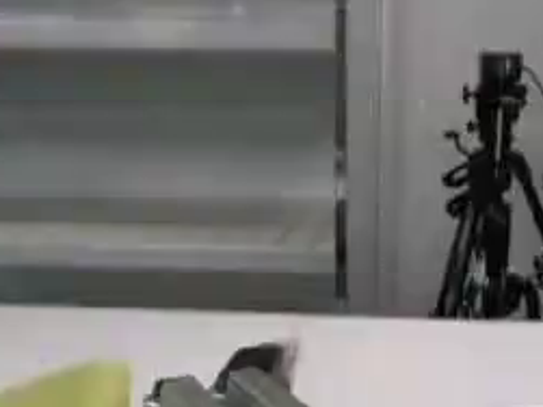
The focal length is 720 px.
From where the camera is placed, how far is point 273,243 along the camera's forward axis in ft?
4.056

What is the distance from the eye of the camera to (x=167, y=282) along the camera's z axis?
163.3 centimetres

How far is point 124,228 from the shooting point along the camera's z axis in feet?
4.563

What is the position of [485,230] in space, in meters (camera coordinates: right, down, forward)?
(0.350, 0.044, 1.135)

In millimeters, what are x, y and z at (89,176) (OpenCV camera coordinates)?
(-381, -59, 1677)

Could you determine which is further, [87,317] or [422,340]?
[87,317]

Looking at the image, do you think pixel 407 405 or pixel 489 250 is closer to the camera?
pixel 407 405

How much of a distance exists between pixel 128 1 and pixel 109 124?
266 mm

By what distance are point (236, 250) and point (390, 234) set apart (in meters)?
0.580

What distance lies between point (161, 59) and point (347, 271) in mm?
732

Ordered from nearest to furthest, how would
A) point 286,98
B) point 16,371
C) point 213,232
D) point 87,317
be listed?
point 16,371, point 87,317, point 213,232, point 286,98

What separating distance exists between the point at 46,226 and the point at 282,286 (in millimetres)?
471

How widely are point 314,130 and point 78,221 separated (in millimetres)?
491

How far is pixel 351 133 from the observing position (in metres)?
1.063

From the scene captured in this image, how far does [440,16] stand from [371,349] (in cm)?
116.5

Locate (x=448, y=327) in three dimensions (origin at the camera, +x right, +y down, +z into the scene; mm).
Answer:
(173, 121, 682)

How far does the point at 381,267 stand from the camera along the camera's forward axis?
1.700 metres

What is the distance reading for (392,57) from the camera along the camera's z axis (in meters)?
1.646

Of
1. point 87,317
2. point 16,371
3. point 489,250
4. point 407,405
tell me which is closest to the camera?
point 407,405

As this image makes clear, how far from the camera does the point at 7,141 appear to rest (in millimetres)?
1710

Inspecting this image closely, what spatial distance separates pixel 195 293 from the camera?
1628 millimetres

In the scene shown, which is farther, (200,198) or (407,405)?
(200,198)

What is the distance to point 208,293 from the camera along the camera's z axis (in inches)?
63.83
